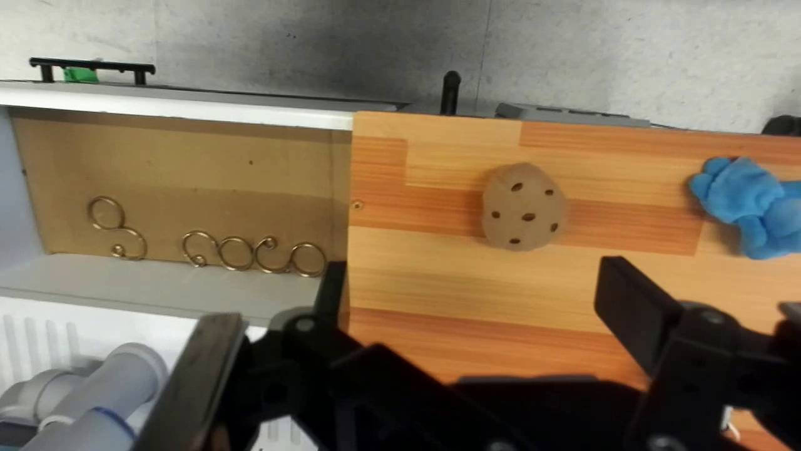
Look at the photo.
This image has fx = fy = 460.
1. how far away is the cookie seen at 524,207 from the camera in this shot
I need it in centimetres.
It's about 28.5 cm away.
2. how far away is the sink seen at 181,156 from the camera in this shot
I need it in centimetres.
It's about 41.3 cm away.
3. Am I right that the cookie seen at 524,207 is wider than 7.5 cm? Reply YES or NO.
NO
